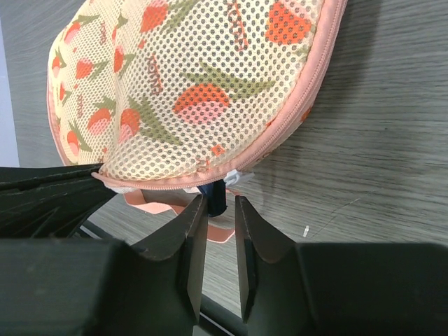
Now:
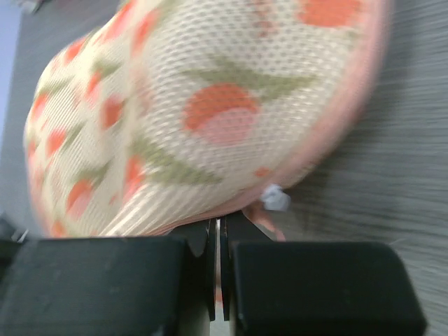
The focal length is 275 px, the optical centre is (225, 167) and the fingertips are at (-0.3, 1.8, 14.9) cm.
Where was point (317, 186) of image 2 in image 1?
[284, 156]
